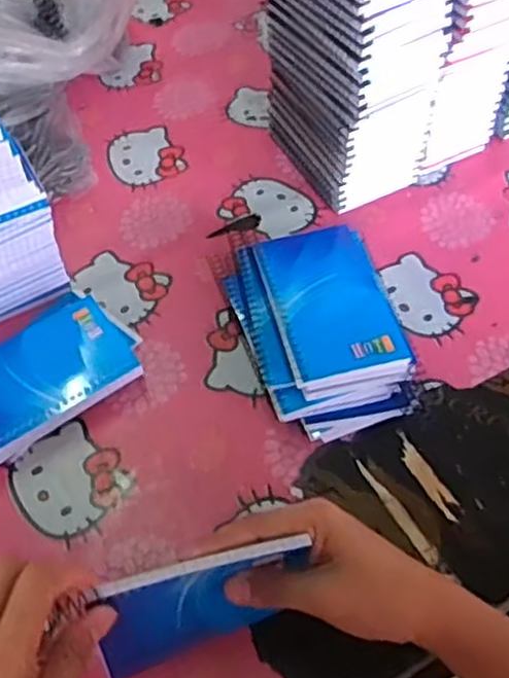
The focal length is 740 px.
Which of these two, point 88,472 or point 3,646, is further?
point 88,472

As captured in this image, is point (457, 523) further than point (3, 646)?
Yes

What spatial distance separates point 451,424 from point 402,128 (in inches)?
9.95

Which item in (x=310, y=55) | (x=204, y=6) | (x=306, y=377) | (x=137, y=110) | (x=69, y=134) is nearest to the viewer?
(x=306, y=377)

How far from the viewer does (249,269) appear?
0.60 metres

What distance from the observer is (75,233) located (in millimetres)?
676

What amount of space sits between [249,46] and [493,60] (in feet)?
0.98

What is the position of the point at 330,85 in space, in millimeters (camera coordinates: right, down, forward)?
(63, -210, 593)

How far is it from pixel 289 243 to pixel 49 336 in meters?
0.21

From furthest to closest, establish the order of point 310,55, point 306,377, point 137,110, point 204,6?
point 204,6
point 137,110
point 310,55
point 306,377

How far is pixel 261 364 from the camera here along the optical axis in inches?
21.89

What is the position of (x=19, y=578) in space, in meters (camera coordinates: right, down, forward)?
(-0.120, 0.120, 0.390)

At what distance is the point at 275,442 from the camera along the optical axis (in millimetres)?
573

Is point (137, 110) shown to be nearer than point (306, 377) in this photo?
No

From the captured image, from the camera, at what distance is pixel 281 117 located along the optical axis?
703mm

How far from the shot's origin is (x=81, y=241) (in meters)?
0.67

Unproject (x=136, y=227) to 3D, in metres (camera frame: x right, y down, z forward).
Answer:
(-0.111, -0.105, 0.683)

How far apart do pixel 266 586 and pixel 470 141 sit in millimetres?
483

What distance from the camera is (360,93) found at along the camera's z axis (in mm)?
570

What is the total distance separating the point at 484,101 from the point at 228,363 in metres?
0.35

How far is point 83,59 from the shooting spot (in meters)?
0.68

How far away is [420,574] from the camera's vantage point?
457 mm

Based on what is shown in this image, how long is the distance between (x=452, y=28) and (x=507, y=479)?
34.8cm
